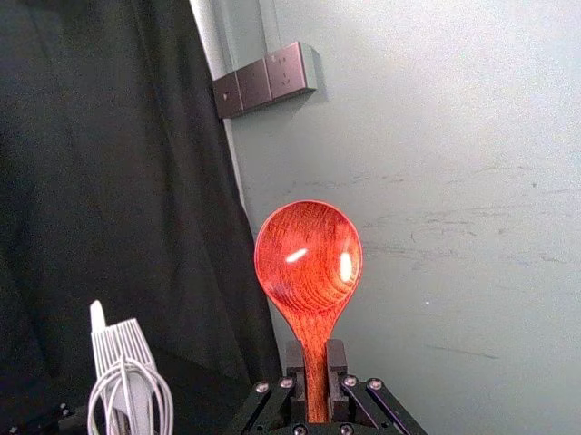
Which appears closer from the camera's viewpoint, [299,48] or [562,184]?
[562,184]

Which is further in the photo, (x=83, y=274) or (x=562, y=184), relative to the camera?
(x=83, y=274)

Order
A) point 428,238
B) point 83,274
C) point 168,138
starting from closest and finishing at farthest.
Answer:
point 428,238, point 83,274, point 168,138

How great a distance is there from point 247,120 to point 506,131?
1.746ft

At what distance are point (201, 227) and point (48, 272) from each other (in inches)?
12.59

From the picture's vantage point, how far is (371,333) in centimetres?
76.0

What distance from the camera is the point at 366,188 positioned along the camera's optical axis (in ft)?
2.272

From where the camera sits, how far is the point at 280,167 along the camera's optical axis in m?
0.813

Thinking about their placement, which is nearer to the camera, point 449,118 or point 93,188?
point 449,118

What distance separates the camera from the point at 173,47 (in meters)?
0.795

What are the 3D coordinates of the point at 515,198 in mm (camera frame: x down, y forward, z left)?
(-31, 542, -344)

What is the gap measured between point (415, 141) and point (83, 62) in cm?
65.9

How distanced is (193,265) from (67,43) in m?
0.526

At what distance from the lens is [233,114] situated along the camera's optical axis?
0.818 meters

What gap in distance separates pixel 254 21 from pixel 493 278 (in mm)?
684

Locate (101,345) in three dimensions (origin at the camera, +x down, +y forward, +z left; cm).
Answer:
(8.4, 23.3, 12.4)

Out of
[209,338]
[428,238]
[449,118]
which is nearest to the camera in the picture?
[449,118]

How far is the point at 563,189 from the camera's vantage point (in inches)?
19.79

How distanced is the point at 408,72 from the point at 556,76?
20.5 cm

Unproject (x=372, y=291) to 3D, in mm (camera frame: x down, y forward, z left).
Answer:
(151, 735, -170)

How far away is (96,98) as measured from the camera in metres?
0.723

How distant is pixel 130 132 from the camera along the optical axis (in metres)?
0.765

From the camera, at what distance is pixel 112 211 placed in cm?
75.4
